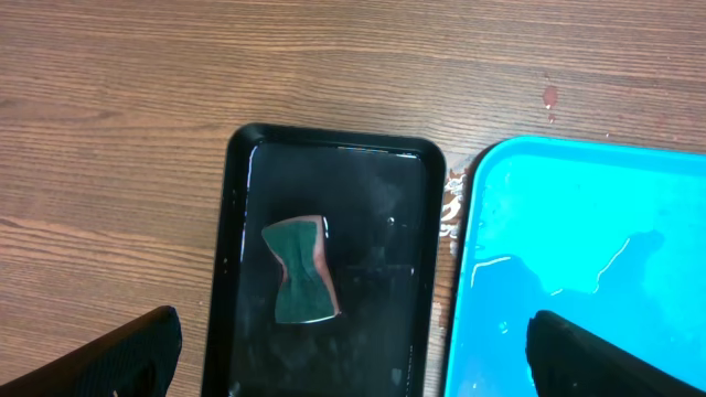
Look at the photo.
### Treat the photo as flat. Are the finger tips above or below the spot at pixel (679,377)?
above

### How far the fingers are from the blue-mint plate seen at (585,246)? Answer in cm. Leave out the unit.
31.0

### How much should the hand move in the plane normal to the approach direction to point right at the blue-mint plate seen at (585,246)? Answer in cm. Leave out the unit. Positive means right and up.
[21.0, -10.8]

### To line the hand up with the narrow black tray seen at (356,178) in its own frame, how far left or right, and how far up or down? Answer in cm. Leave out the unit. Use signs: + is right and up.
[0.2, -5.8]

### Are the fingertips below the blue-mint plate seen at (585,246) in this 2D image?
yes

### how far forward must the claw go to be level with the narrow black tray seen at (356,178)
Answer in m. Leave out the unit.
0.242

